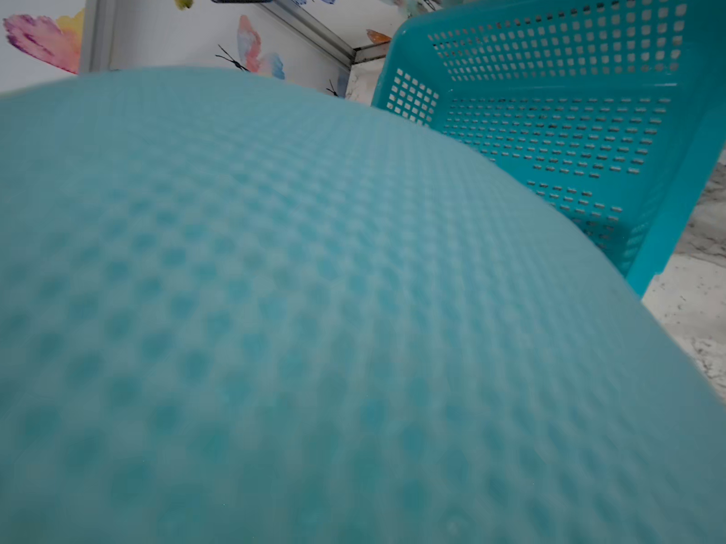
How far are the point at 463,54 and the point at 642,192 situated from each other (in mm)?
247

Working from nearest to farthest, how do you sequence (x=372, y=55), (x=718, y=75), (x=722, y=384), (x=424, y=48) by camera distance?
1. (x=718, y=75)
2. (x=722, y=384)
3. (x=424, y=48)
4. (x=372, y=55)

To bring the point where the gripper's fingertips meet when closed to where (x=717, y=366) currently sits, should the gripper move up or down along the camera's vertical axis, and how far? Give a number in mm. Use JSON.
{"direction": "down", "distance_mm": 24}

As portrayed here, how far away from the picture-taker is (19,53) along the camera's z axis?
41.9 cm

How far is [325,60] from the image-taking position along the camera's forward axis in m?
0.65

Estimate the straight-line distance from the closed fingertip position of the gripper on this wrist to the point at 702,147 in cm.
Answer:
26.7

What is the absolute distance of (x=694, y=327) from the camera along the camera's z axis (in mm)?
251

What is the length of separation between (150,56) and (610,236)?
68.6 centimetres

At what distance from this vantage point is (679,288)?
260 millimetres

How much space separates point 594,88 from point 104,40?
642 millimetres

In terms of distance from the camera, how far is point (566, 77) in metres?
0.32

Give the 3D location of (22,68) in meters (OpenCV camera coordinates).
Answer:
(-0.452, -0.253, 0.425)

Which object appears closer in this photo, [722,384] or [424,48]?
[722,384]

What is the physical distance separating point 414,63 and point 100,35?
44.1 centimetres

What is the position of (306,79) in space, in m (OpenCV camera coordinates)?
(-0.117, -0.379, 0.646)

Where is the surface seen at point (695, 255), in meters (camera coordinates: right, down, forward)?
(0.292, -0.013, 0.253)

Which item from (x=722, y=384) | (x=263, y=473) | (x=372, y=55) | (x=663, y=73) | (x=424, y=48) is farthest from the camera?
(x=372, y=55)

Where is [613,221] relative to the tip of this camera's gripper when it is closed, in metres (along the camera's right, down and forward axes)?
(0.247, -0.097, 0.200)

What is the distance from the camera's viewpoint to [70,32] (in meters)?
0.44

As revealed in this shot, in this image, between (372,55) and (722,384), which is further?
(372,55)

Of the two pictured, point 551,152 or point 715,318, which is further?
point 551,152

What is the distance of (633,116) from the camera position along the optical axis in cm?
28.9

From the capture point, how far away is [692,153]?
191 millimetres

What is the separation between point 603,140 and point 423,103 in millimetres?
233

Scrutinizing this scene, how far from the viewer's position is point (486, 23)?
0.32 meters

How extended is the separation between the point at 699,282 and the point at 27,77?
0.81m

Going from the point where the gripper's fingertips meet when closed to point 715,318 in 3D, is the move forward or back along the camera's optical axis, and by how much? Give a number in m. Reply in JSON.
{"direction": "forward", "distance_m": 0.147}
